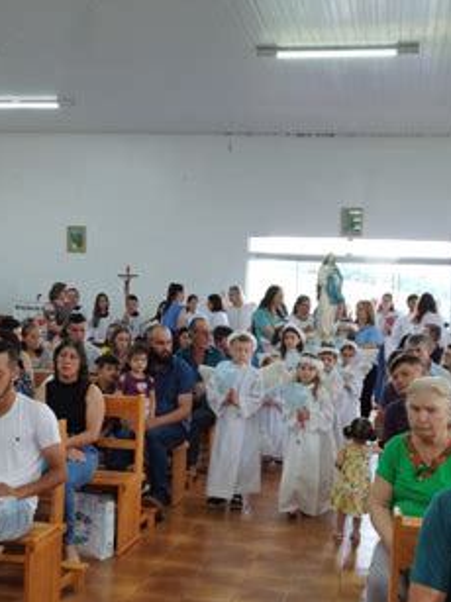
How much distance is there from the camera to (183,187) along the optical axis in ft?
50.2

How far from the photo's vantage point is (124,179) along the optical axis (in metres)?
15.5

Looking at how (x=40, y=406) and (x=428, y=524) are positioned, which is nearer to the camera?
(x=428, y=524)

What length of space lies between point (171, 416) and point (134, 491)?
1.10m

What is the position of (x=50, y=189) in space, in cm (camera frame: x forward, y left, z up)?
(1578, 309, 195)

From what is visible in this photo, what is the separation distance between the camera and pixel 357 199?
14.6m

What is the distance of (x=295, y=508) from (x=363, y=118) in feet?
27.0

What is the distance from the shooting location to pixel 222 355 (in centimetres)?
867

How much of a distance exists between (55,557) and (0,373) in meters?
0.95

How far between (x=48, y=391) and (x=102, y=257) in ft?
33.7

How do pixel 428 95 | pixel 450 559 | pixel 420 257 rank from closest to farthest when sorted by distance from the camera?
pixel 450 559 < pixel 428 95 < pixel 420 257

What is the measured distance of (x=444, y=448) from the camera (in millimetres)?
3272

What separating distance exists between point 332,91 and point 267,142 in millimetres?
3245

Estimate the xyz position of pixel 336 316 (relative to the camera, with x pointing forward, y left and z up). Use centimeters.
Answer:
(1129, -140, -21)

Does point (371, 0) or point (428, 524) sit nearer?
point (428, 524)

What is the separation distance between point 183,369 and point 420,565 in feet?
14.9

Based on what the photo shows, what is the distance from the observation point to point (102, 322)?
47.8 ft

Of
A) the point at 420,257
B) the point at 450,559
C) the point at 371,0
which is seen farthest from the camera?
the point at 420,257

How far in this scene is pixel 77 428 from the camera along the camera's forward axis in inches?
207

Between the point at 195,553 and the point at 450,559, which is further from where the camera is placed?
the point at 195,553

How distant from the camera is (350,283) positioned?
48.9 ft

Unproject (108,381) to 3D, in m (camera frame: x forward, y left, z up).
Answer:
(6.17, 0.82, -0.57)

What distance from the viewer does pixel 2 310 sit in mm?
16056
